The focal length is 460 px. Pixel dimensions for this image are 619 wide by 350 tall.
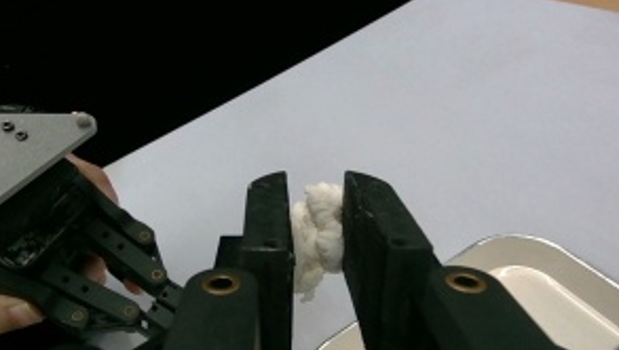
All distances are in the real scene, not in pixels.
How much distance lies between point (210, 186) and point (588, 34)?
339 mm

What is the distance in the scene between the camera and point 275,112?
18.21 inches

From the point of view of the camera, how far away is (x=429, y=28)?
1.608 feet

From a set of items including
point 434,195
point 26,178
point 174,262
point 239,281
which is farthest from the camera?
point 174,262

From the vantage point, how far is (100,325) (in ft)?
0.67

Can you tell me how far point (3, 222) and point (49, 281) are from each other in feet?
0.12

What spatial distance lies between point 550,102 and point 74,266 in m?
0.33

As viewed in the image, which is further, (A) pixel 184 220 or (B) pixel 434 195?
(A) pixel 184 220

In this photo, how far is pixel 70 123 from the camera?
0.605 ft

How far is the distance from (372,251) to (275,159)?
12.80 inches

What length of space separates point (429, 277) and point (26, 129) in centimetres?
17.3

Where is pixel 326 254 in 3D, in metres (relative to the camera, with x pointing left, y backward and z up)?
(-0.003, -0.096, -0.016)

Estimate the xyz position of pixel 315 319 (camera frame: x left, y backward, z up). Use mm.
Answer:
(-3, -269, -85)

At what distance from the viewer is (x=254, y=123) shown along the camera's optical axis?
1.506ft

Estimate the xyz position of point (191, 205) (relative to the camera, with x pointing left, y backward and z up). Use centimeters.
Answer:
(10.2, -39.0, -2.6)

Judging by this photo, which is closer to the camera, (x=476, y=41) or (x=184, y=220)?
(x=184, y=220)

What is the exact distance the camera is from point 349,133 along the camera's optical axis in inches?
15.58

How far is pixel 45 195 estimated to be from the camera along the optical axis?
193mm

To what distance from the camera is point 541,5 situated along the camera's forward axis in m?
0.45

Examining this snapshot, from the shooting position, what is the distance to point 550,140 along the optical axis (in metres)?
0.32

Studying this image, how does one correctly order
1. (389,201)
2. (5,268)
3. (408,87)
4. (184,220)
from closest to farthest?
(389,201)
(5,268)
(184,220)
(408,87)

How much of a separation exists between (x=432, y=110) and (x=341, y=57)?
0.16 meters

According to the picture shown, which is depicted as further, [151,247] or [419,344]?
[151,247]
